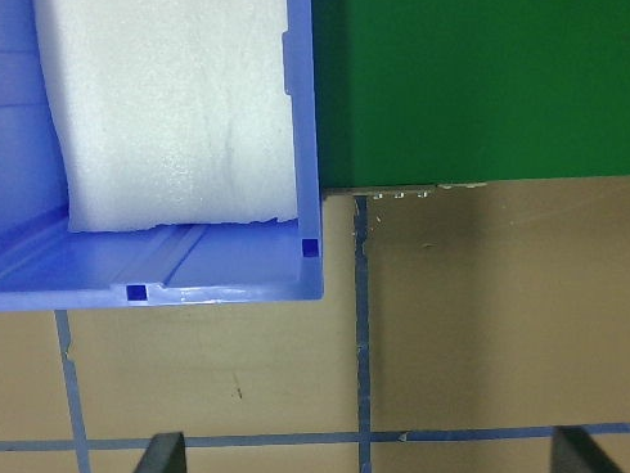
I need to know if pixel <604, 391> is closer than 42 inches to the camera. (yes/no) Yes.
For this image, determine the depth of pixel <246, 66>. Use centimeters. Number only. 39.2
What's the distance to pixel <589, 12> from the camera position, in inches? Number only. 13.7
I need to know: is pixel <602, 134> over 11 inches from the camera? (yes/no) Yes.
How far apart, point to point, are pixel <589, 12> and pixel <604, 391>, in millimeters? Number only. 306
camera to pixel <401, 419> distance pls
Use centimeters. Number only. 49.9
